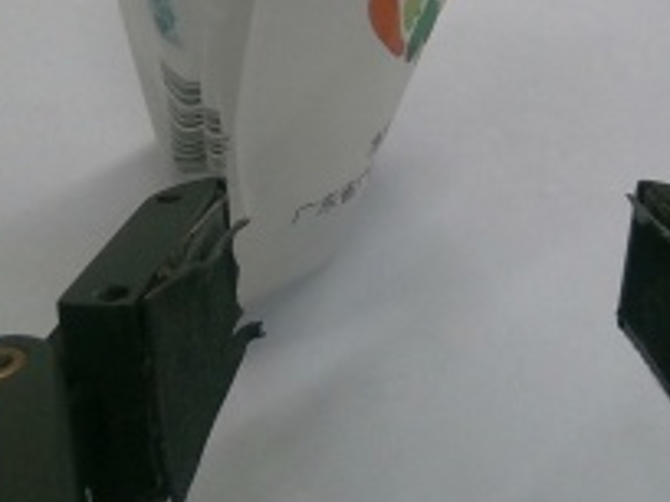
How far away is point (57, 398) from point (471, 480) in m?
0.091

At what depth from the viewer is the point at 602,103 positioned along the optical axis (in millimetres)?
214

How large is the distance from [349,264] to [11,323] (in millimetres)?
70

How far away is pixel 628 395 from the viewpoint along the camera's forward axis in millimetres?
153

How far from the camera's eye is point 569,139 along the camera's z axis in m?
0.202

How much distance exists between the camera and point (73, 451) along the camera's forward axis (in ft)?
0.216

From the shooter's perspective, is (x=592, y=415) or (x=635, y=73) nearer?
(x=592, y=415)

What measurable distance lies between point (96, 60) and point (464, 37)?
11.0 centimetres

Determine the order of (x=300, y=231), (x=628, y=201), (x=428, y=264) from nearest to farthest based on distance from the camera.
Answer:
1. (x=300, y=231)
2. (x=428, y=264)
3. (x=628, y=201)

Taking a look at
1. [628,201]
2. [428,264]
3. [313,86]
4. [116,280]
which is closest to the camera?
[116,280]

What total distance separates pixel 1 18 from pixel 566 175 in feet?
0.516

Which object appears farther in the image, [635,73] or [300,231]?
[635,73]

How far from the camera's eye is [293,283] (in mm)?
158

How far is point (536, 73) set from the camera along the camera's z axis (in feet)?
0.716

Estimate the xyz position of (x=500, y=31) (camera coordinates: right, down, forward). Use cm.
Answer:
(5.4, -7.2, 22.8)

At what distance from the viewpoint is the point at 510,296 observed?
0.165 metres

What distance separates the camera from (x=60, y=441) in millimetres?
64

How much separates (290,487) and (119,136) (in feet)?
0.310

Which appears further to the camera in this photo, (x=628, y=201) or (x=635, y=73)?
(x=635, y=73)

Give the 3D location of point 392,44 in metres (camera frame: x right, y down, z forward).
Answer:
(0.011, -0.037, 0.128)

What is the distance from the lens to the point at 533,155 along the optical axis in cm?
19.5

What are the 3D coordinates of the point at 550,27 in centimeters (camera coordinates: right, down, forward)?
(7.3, -7.5, 23.5)
